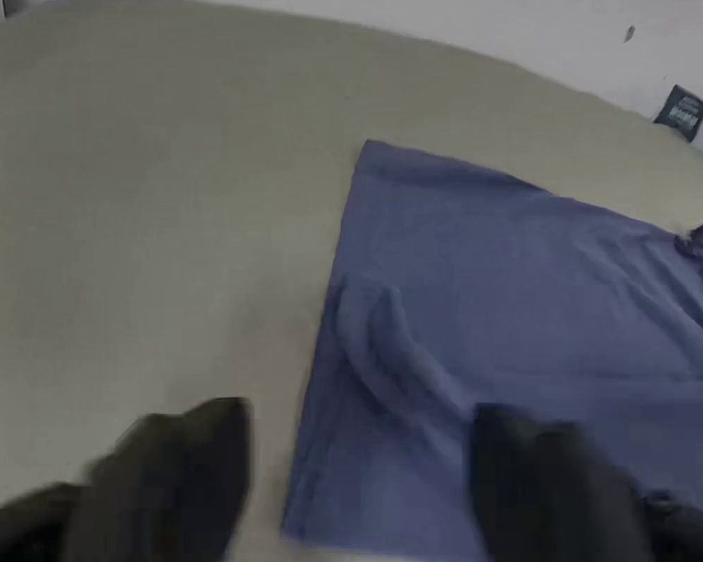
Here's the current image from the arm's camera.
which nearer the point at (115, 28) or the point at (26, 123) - the point at (26, 123)
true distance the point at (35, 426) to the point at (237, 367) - 12.4 cm
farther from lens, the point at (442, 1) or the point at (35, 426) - the point at (442, 1)
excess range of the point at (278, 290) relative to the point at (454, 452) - 4.7 cm
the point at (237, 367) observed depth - 21.5 cm
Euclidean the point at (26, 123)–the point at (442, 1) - 79.9 cm
